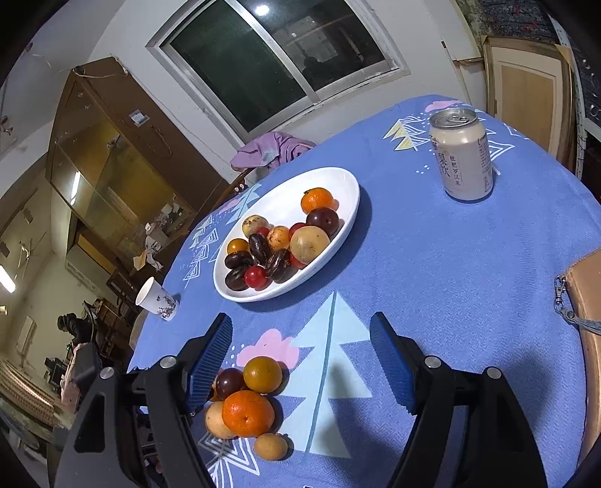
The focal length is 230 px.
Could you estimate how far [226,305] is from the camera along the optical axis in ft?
1.125

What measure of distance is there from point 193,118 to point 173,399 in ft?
5.317

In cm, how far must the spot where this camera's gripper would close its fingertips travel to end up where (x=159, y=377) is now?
8.5

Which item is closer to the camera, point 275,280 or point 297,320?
point 297,320

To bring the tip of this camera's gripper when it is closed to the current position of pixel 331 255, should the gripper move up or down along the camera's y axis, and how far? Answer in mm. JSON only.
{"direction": "up", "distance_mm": 37}

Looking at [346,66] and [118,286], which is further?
[118,286]

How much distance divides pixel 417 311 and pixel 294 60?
4.815 feet

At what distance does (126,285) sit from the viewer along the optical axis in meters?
1.597

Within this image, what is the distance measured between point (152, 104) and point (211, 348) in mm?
1693

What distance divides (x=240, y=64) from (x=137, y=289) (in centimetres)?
193.1

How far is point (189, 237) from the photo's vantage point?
0.727 meters

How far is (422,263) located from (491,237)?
77 millimetres

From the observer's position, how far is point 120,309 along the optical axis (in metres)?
1.765

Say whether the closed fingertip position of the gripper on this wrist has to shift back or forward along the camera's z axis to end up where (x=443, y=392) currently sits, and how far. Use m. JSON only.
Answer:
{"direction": "back", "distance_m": 0.074}

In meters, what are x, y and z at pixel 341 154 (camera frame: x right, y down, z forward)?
(0.081, -0.209, 0.440)

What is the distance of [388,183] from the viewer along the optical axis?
30.3 cm

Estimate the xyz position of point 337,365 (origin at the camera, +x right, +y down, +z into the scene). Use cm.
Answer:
(3.1, 9.7, 18.6)

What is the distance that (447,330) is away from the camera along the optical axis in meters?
0.148

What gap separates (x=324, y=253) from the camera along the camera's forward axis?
0.234 m

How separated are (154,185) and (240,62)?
3.180 feet

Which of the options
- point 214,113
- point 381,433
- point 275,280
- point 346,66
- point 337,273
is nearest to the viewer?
point 381,433

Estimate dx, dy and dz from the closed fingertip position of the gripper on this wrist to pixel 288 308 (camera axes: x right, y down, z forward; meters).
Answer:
(-0.017, 0.024, 0.136)

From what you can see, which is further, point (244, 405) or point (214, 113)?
point (214, 113)

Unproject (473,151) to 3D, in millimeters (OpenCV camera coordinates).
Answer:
(160, -99, 156)

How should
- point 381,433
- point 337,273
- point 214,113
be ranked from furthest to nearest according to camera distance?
point 214,113
point 337,273
point 381,433

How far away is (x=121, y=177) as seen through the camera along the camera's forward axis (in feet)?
3.751

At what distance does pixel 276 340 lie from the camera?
0.244m
